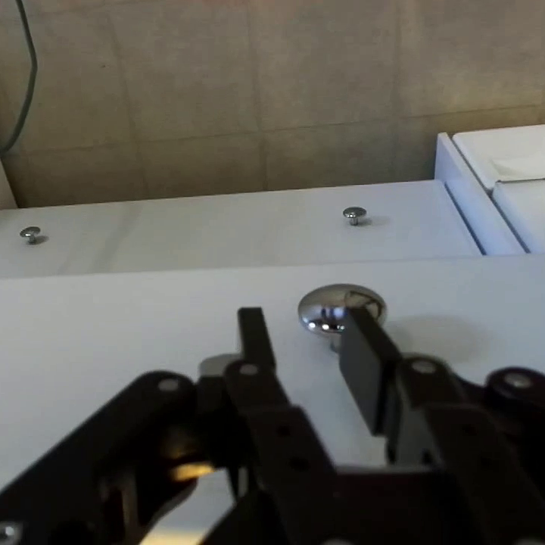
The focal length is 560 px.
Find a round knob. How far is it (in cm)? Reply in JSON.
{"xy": [325, 303], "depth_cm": 19.5}
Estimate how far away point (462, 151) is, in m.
0.80
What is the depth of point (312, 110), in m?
0.91
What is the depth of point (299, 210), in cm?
79.6
